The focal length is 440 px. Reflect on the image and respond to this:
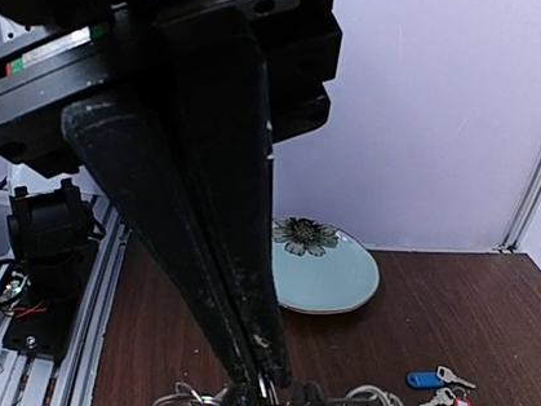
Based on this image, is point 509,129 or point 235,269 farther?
point 509,129

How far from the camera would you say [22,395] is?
354mm

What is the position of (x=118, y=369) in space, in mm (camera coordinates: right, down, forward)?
(-154, 172, 411)

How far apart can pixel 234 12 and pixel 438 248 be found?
2.545 ft

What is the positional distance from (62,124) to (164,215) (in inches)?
1.21

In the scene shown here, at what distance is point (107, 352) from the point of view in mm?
426

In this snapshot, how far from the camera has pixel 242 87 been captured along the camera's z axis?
9.0cm

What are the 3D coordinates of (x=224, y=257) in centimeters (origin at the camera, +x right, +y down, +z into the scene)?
(-1.0, 1.2, 9.3)

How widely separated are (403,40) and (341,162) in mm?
207

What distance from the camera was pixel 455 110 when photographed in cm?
64.3

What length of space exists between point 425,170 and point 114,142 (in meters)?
0.67

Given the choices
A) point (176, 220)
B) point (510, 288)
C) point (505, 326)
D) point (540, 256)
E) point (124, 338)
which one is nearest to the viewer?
point (176, 220)

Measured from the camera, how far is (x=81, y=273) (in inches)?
19.66

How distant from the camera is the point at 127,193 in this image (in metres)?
0.09

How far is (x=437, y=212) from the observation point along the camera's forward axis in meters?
0.74

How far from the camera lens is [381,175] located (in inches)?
27.06

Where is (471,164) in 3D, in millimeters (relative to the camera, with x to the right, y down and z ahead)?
(346, -61, 698)

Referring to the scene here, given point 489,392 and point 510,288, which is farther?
point 510,288

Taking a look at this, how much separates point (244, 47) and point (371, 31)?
0.54 metres

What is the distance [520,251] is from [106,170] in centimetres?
86.6

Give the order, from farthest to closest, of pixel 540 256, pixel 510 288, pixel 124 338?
pixel 540 256
pixel 510 288
pixel 124 338

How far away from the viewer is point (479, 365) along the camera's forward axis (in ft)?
1.60

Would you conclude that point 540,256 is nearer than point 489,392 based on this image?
No
